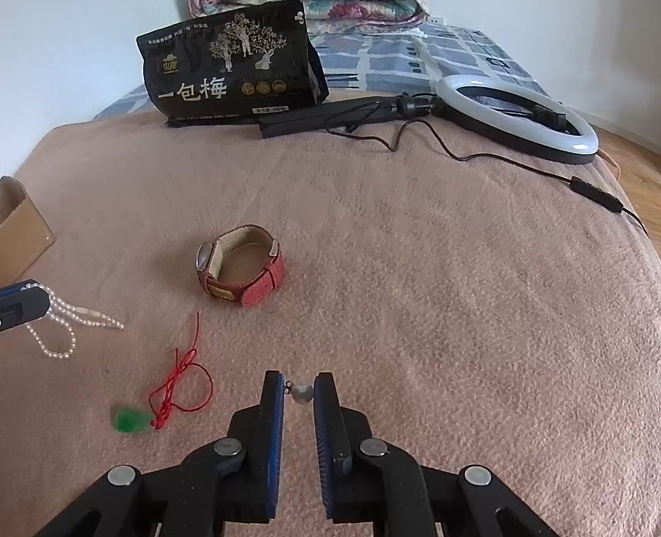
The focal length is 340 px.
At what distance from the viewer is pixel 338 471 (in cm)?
6.8

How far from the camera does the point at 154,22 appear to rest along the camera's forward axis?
0.72 meters

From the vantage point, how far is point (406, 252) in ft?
0.79

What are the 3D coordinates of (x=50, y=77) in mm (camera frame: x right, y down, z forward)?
(-576, -430, 459)

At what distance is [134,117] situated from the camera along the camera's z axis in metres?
0.48

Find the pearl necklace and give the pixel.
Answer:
[59, 327]

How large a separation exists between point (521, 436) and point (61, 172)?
0.62m

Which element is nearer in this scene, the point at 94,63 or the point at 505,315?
the point at 505,315

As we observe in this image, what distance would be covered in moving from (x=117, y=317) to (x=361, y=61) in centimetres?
68.5

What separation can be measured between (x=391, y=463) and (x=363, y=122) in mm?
379

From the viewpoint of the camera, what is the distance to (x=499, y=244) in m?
0.24

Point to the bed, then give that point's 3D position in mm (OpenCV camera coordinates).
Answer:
(402, 294), at (46, 16, 218)

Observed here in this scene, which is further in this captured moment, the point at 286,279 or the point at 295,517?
the point at 286,279

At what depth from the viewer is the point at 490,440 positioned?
0.15m

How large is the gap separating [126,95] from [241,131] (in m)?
0.57

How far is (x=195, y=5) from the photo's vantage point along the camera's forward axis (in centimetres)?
78.5

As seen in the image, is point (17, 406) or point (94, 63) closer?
point (17, 406)

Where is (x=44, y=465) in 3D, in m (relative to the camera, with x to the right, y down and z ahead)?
(-0.182, 0.127, 0.135)

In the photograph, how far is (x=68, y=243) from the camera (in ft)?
0.91
